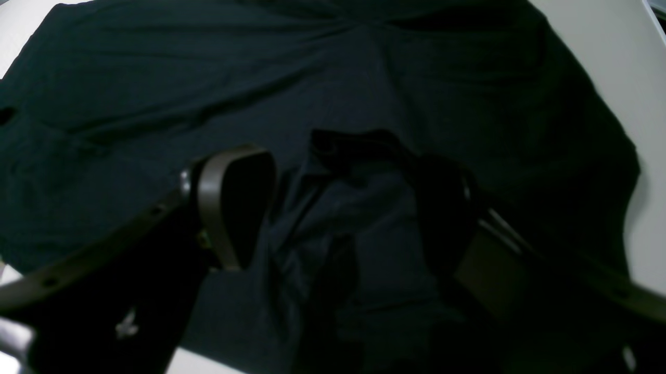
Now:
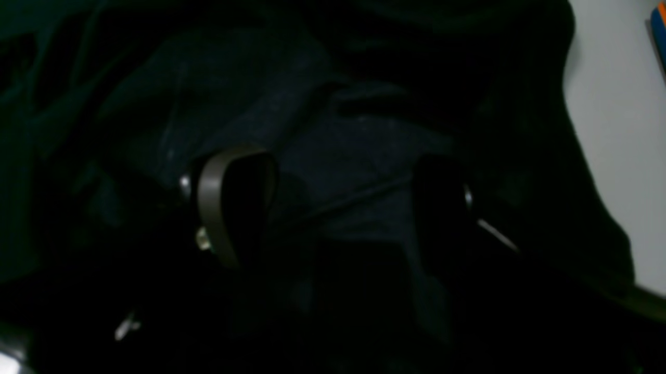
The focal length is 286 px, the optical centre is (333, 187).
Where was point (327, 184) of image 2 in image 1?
[424, 293]
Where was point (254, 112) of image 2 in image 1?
[385, 242]
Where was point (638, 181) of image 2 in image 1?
out of view
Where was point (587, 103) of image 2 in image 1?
[656, 257]
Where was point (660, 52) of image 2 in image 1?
out of view
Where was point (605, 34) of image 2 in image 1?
out of view
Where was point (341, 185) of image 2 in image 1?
[432, 296]
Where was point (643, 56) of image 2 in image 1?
out of view
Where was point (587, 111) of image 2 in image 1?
[655, 265]
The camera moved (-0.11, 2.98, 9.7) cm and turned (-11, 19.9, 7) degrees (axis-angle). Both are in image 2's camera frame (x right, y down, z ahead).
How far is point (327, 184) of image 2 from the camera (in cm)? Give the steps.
Match in image 1: (424, 293)
Lens distortion: small
With the camera's turn undone = (424, 293) rotated by (11, -19.9, -7) degrees = (328, 225)
Disparity in y = 225 - 184 = 41 px
Pixels from centre = 225 - 187 = 38 px
Depth = (focal length × move down - pixels from centre × move ahead) / disparity = (286 × 2.98 - 38 × 9.7) / 41 = (852.28 - 368.6) / 41 = 483.68 / 41 = 11.8 cm
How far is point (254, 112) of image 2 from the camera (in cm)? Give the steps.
Match in image 1: (385, 242)
Lens distortion: small
With the camera's turn undone = (385, 242) rotated by (11, -19.9, -7) degrees = (287, 185)
Disparity in y = 185 - 112 = 73 px
Pixels from centre = 185 - 187 = -2 px
Depth = (focal length × move down - pixels from centre × move ahead) / disparity = (286 × 2.98 - (-2) × 9.7) / 73 = (852.28 - (-19.4)) / 73 = 871.68 / 73 = 11.9 cm
